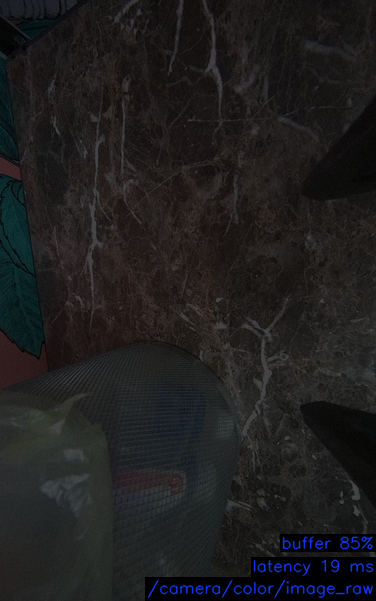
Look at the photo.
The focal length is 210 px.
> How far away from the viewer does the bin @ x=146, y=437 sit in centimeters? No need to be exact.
16
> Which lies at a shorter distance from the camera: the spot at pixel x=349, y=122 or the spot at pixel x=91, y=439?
spot at pixel x=91, y=439
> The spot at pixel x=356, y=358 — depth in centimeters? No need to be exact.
20
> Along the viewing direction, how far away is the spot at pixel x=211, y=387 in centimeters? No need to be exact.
24
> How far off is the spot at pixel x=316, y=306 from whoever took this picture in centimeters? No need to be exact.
20
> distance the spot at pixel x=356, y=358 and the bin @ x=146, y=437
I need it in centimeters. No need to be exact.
18
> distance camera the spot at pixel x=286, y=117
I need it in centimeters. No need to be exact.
19
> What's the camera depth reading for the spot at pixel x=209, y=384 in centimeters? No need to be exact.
24
